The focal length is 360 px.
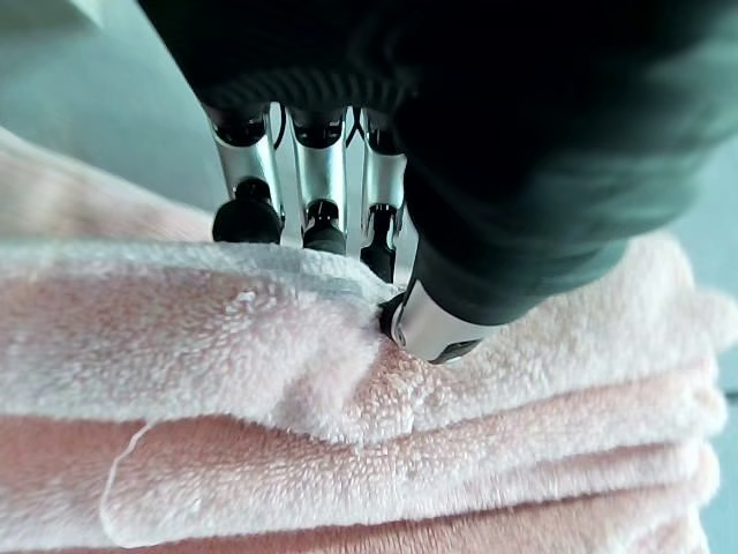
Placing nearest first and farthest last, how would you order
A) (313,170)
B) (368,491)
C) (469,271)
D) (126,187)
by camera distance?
(469,271), (368,491), (313,170), (126,187)

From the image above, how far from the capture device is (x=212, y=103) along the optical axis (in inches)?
3.12

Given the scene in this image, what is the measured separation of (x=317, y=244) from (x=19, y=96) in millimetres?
180

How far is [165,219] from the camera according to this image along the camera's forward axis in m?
0.191

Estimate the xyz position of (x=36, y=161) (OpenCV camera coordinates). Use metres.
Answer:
(-0.173, -0.069, 0.184)

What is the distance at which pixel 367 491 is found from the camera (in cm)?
9.9

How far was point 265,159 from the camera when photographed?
133 millimetres

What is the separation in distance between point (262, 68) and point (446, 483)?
10.9cm

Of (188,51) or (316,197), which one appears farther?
(316,197)

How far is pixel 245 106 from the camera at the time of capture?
112 millimetres

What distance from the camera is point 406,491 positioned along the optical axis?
0.332 feet

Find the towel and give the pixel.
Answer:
(346, 403)

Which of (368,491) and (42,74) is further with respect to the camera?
(42,74)

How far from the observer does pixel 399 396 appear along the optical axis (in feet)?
0.320

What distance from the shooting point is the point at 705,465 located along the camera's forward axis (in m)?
0.120

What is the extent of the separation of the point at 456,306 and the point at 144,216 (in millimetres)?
183

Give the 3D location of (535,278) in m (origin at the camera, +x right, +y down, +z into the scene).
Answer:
(0.030, -0.003, 0.068)
